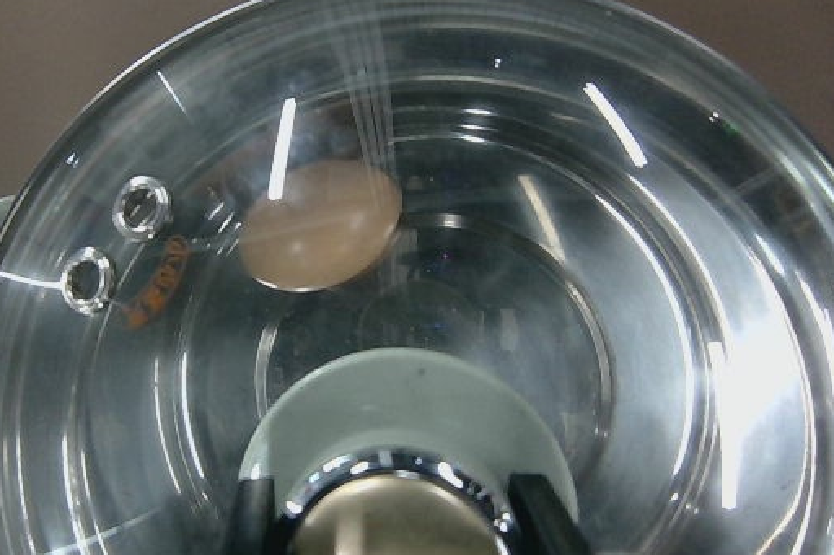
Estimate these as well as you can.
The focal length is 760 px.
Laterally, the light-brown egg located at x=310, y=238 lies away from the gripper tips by 2cm to the left.
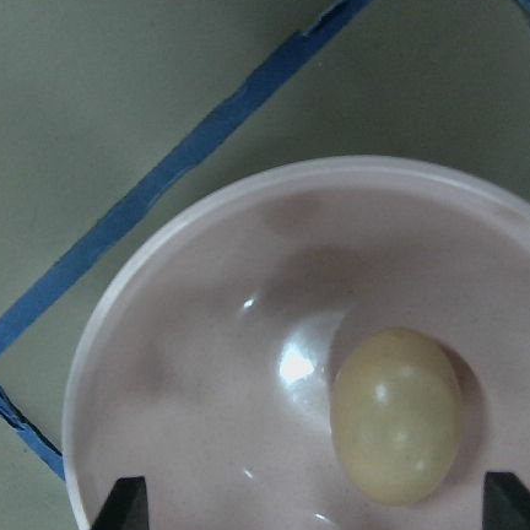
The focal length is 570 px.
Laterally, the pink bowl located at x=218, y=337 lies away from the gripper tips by 3cm to the left.
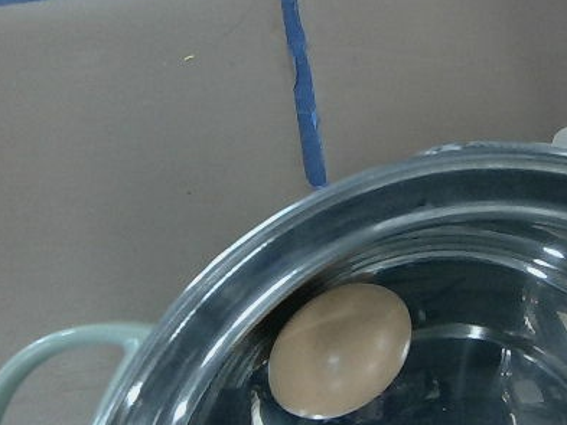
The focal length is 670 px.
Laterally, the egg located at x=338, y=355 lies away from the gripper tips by 2cm to the left.
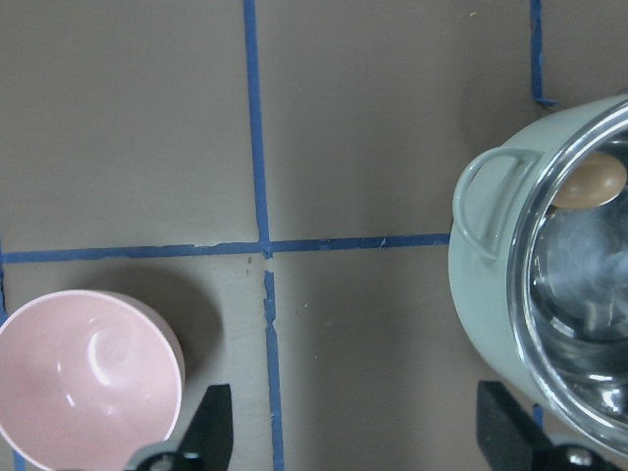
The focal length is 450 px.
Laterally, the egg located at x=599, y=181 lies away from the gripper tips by 19cm to the right.
